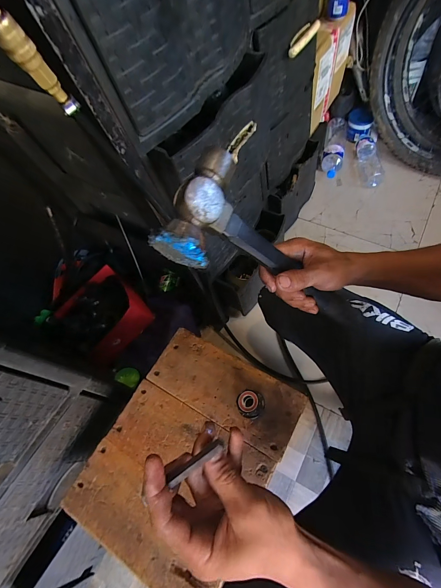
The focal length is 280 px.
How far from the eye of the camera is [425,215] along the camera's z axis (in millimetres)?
942

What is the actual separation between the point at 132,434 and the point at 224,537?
27.0cm

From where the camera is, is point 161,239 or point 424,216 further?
point 424,216

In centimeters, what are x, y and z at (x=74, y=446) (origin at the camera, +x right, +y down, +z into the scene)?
(-23.8, 26.2, 51.5)

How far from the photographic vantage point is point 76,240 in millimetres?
907

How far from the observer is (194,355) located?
48.6 centimetres

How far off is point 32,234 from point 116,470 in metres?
0.645

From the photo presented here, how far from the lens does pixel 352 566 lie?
239 millimetres

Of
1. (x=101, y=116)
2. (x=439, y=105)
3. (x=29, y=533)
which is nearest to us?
(x=101, y=116)

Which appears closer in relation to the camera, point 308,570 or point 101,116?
point 308,570

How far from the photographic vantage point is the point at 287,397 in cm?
41.7

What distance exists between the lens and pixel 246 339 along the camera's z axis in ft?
2.986

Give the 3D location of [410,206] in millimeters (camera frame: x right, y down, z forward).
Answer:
(741, -335, 977)

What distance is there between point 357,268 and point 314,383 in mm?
529

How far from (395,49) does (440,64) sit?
206 mm

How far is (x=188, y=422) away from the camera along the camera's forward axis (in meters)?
0.441

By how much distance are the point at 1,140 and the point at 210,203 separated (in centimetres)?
60.8

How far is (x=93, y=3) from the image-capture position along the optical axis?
1.009 feet

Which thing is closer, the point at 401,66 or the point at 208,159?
the point at 208,159

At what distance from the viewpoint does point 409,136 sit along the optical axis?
3.305 feet

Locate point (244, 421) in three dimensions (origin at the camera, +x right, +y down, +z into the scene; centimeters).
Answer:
(4.3, 19.4, 41.6)

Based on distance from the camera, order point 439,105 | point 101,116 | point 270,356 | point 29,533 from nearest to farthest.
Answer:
point 101,116
point 29,533
point 270,356
point 439,105

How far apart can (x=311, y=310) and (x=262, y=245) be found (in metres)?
0.120
